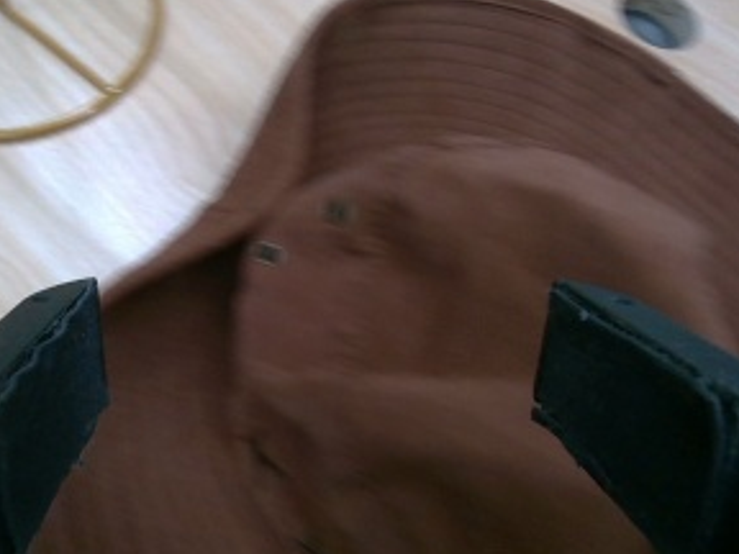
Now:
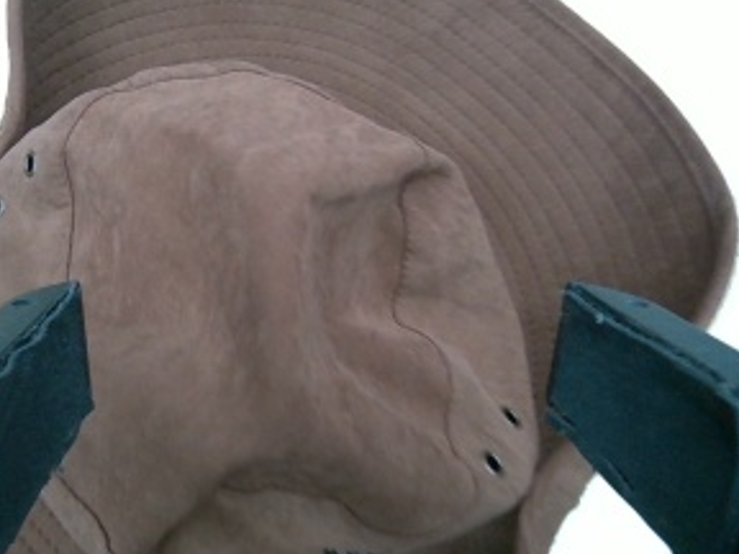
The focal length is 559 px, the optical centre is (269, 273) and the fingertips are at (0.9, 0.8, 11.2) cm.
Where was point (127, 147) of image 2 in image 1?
[471, 199]
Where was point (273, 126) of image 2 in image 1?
[611, 197]
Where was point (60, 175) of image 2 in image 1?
[376, 224]
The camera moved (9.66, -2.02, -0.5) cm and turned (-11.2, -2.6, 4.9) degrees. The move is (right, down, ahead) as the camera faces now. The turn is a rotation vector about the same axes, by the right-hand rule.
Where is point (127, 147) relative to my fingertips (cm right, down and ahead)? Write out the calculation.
Same point in image 1: (471, 199)
Lens distortion: small
Without the rotation = (471, 199) rotated by (11.2, 2.6, -4.9) degrees = (499, 61)
Parallax in x = 499 - 127 = 372 px
Pixels from centre = 499 - 269 = 230 px
Depth = (focal length * move right - pixels from centre * move ahead) / parallax = (559 * 9.66 - 230 * (-0.5)) / 372 = (5399.94 - (-115)) / 372 = 5514.94 / 372 = 14.8 cm
Right of the camera = (x - centre x) * depth / focal length = (127 - 269) * 14.8 / 559 = -3.8 cm
Down from the camera = (y - centre y) * depth / focal length = (147 - 273) * 14.8 / 559 = -3.3 cm
Offset = (right, down, depth) - fingertips = (-3.8, -3.3, 14.8) - (0.9, 0.8, 11.2) = (-4.7, -4.1, 3.6) cm
Would closing now pinch that exact spot? no
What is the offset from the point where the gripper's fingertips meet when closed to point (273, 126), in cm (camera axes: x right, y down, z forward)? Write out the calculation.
Same point in image 1: (611, 197)
Lens distortion: small
Without the rotation = (611, 197) rotated by (11.2, 2.6, -4.9) degrees = (653, 44)
Parallax in x = 653 - 273 = 380 px
Pixels from centre = 653 - 269 = 384 px
Depth = (focal length * move right - pixels from centre * move ahead) / parallax = (559 * 9.66 - 384 * (-0.5)) / 380 = (5399.94 - (-192)) / 380 = 5591.94 / 380 = 14.7 cm
Right of the camera = (x - centre x) * depth / focal length = (273 - 269) * 14.7 / 559 = 0.1 cm
Down from the camera = (y - centre y) * depth / focal length = (126 - 273) * 14.7 / 559 = -3.9 cm
Offset = (right, down, depth) - fingertips = (0.1, -3.9, 14.7) - (0.9, 0.8, 11.2) = (-0.8, -4.7, 3.5) cm
Would closing now pinch that exact spot? no
